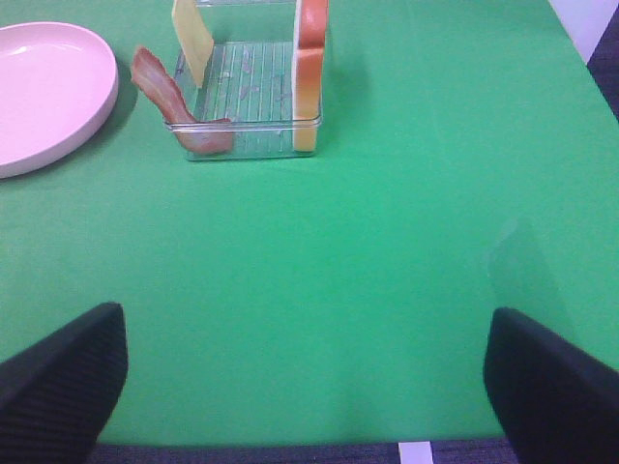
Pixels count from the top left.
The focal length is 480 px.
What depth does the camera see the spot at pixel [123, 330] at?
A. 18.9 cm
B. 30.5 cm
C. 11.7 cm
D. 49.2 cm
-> C.
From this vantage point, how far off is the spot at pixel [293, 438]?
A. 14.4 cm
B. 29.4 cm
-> B.
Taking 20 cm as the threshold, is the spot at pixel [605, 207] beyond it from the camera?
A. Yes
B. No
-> A.
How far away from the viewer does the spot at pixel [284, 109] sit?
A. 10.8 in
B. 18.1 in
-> B.
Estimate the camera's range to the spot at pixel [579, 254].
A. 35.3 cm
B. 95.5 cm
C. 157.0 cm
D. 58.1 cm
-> A.
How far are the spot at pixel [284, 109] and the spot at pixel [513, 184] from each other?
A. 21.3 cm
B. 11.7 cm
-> A.
